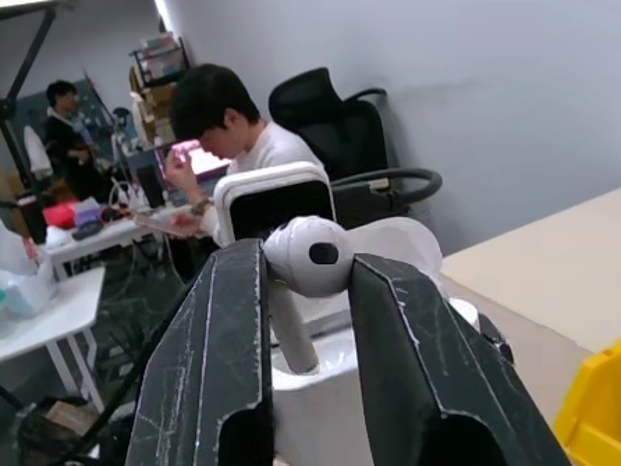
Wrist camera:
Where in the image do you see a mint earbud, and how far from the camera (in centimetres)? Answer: not in the image
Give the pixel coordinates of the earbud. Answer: (309,256)
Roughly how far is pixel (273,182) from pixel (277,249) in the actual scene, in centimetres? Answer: 11.0 centimetres
